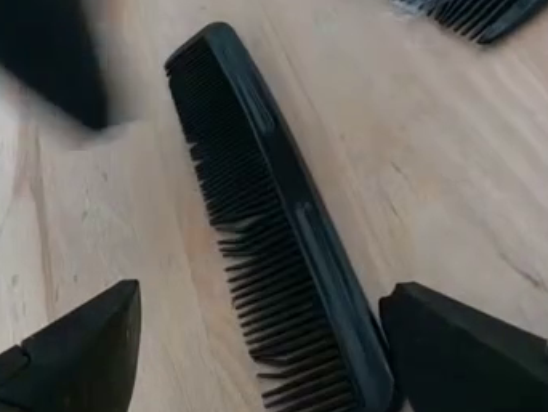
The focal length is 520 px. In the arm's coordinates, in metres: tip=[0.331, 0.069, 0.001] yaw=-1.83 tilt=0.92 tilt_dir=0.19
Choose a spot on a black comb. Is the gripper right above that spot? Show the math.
Black comb: pixel (278, 238)
Where the gripper would land: (285, 312)
Offset right in the picture ≈ -0.001 m
Offset up in the picture ≈ 0.018 m
Picture right, in the arm's axes = (cos(yaw), sin(yaw)) = (cos(-1.83), sin(-1.83)) = (-0.256, -0.967)
Picture up, in the arm's axes = (-sin(yaw), cos(yaw)) = (0.967, -0.256)
Move = offset right × picture right + offset up × picture up = -0.001 × (-0.256, -0.967) + 0.018 × (0.967, -0.256) = (0.018, -0.004) m
New position = tip + move = (0.331, 0.069) + (0.018, -0.004) = (0.349, 0.065) m
Length of the move = √(0.018² + (-0.004)²) = 0.018 m
Lined up (within 0.02 m)? 0.018 < 0.02, so yes
